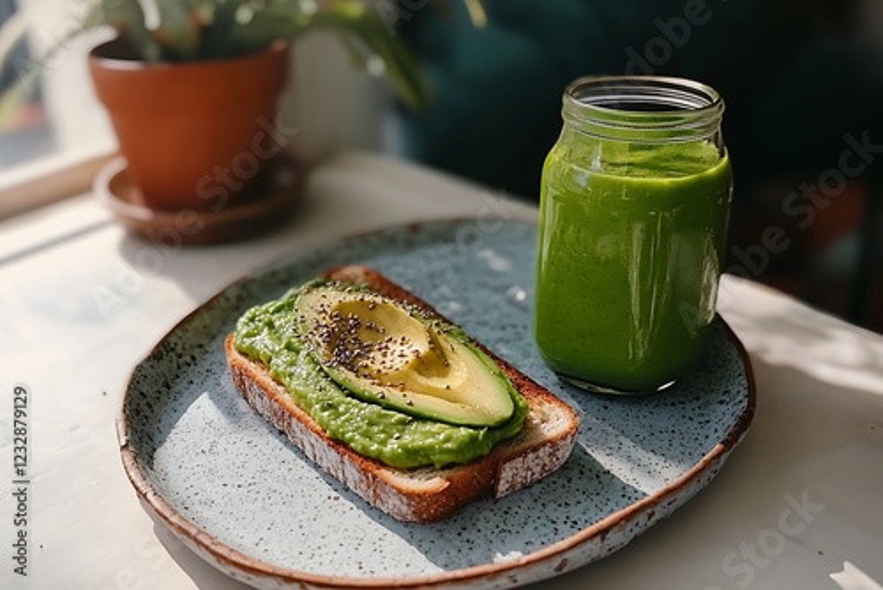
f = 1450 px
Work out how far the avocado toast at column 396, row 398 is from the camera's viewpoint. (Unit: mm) 542 mm
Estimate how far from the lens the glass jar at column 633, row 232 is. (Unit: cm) 56.4 cm
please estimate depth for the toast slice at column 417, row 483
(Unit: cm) 52.2 cm
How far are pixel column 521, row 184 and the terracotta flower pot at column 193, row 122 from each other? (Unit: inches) 11.0 in
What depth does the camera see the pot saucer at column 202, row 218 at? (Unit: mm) 762 mm
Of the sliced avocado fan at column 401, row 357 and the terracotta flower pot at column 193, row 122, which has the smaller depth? the sliced avocado fan
